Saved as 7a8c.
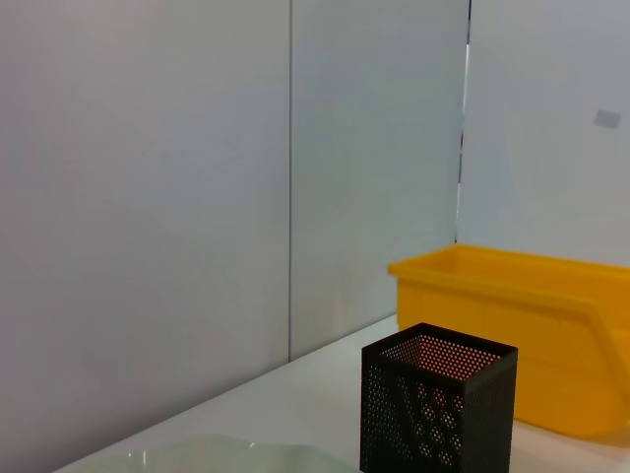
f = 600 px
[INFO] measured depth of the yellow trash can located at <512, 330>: 48.9 centimetres
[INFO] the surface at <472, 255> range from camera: 63.1 centimetres
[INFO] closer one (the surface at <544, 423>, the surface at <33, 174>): the surface at <33, 174>
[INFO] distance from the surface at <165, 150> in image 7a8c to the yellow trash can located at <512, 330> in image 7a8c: 31.6 centimetres
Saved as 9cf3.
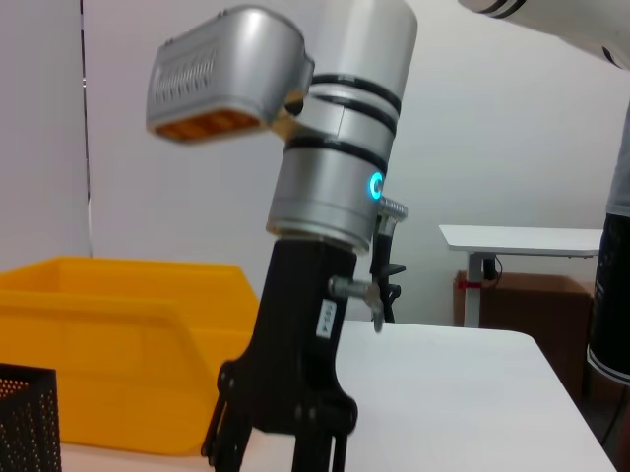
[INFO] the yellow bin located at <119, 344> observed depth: 41.8 centimetres
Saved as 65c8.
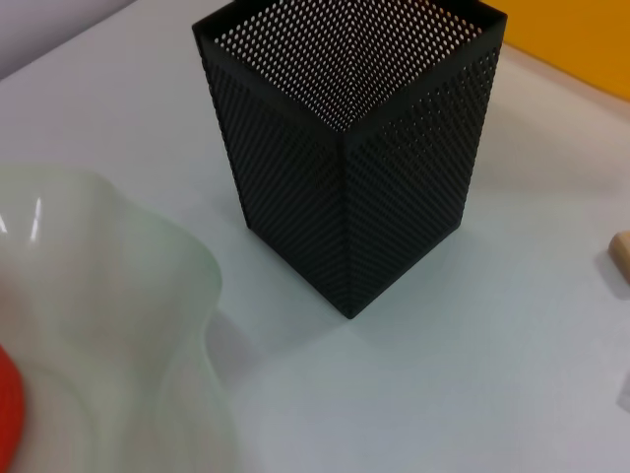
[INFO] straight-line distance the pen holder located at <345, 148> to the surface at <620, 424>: 14.7 centimetres
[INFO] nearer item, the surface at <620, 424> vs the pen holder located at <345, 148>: the pen holder located at <345, 148>
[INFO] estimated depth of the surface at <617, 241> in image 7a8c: 80.7 centimetres
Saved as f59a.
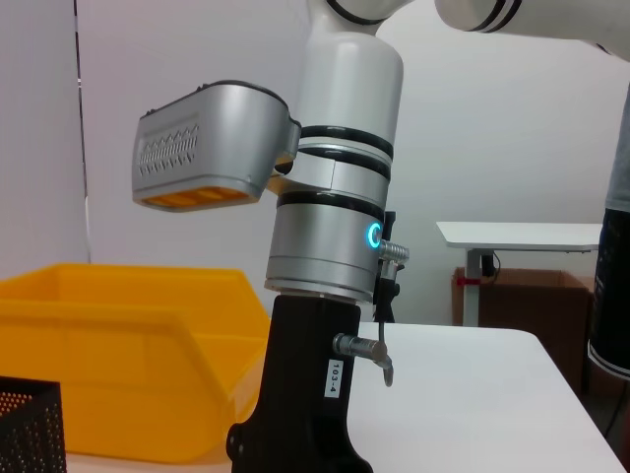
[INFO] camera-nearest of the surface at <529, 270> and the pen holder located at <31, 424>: the pen holder located at <31, 424>
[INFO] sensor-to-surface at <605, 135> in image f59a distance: 251.6 centimetres
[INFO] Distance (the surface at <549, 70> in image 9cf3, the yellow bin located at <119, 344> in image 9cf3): 249.3 centimetres
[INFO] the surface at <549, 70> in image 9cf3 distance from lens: 250.4 centimetres
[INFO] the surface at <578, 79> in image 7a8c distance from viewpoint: 80.3 centimetres
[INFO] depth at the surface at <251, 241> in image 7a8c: 57.4 centimetres
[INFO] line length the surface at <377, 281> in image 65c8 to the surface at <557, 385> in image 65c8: 7.8 centimetres
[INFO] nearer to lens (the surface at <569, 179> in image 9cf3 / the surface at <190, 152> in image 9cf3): the surface at <190, 152> in image 9cf3
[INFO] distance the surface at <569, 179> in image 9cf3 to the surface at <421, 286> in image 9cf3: 76.9 centimetres
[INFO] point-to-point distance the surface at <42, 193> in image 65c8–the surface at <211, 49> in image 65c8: 12.2 centimetres
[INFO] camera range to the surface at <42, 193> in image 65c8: 26.9 centimetres
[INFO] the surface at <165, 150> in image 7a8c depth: 48.4 centimetres
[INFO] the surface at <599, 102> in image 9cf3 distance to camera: 249.9 centimetres
